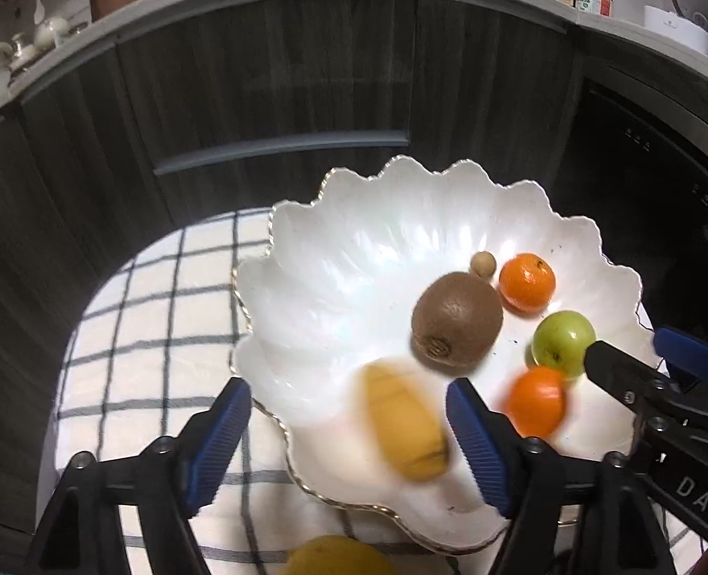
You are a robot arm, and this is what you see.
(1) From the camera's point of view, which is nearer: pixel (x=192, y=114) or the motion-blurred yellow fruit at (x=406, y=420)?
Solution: Pretty sure it's the motion-blurred yellow fruit at (x=406, y=420).
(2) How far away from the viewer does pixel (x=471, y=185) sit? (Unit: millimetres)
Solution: 266 mm, roughly.
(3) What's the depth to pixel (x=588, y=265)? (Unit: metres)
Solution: I'd estimate 0.212 m.
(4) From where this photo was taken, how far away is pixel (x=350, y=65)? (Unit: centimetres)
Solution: Close to 50.1 cm.
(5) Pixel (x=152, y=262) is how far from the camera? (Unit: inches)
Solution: Roughly 11.4 in from the viewpoint.
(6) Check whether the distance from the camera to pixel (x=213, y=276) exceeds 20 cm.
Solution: Yes.
